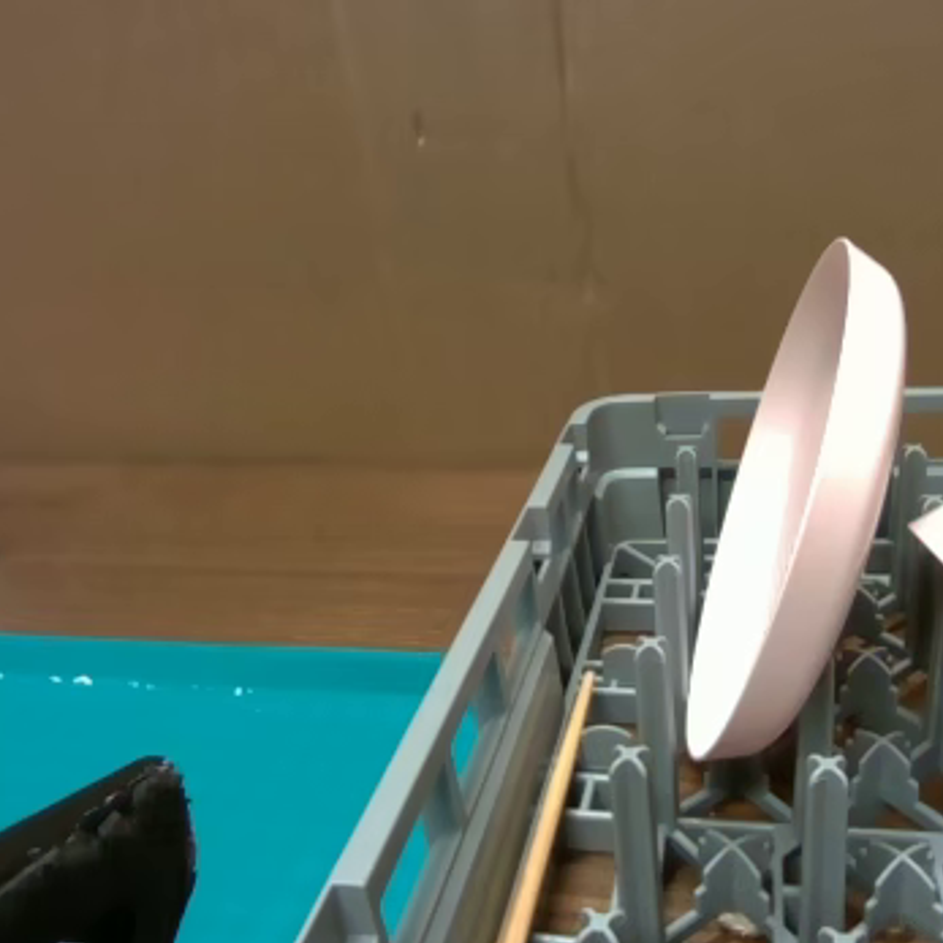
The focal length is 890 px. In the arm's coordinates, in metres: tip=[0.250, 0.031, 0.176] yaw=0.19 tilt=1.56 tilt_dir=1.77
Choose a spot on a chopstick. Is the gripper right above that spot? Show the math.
Chopstick: pixel (547, 827)
Spot straight below the gripper: below the picture
Error right in the picture ≈ -0.034 m
Error up in the picture ≈ 0.153 m
Picture right, in the arm's axes = (cos(yaw), sin(yaw)) = (cos(0.19), sin(0.19)) = (0.982, 0.189)
Picture up, in the arm's axes = (-sin(yaw), cos(yaw)) = (-0.189, 0.982)
Move = error right * picture right + error up * picture up = -0.034 * (0.982, 0.189) + 0.153 * (-0.189, 0.982) = (-0.062, 0.144) m
New position = tip + move = (0.250, 0.031) + (-0.062, 0.144) = (0.188, 0.175) m
Distance to move = sqrt((-0.062)^2 + 0.144^2) = 0.157 m
Lined up (within 0.02 m)? 0.157 >= 0.02, so no
